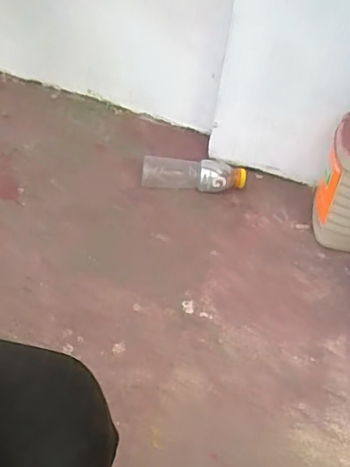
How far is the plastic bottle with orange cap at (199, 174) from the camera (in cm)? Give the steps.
Edges: (141, 171), (246, 178)
True size: about 21.7 cm
Size in the image = sqrt((246 - 141)^2 + (178 - 171)^2) = 105 px
Focal length: about 500 px
Distance = focal length * true size / size in the image = 500 * 21.7 / 105 = 103.3 cm
